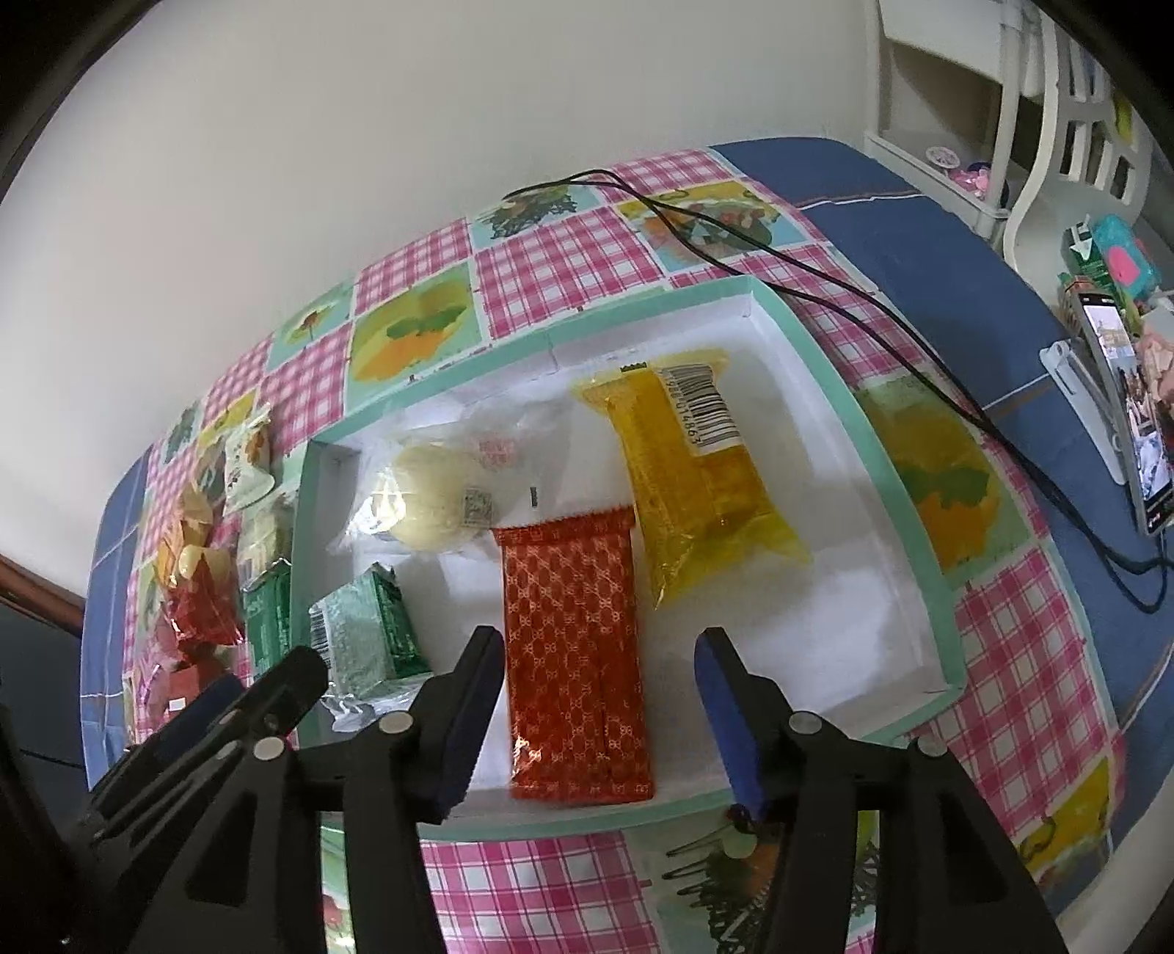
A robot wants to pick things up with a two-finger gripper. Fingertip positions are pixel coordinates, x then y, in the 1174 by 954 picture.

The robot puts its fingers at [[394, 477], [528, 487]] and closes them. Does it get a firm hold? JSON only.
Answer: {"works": true}

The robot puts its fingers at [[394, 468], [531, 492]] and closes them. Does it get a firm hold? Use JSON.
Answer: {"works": true}

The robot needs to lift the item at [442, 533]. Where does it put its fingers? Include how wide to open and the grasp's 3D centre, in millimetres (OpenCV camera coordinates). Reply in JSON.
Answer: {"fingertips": [[427, 570], [459, 418]], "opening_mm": 87, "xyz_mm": [-78, -14, 225]}

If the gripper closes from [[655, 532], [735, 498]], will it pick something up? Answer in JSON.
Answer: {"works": false, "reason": "too_narrow"}

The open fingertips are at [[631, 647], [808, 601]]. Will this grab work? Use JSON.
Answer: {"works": false, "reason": "misses"}

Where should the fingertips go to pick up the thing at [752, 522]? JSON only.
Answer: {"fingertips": [[605, 492], [748, 437]]}

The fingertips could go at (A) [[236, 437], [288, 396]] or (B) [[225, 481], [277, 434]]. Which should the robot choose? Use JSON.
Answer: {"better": "B", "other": "finger_hits_object"}

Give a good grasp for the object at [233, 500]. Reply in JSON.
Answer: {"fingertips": [[220, 482], [280, 435]]}

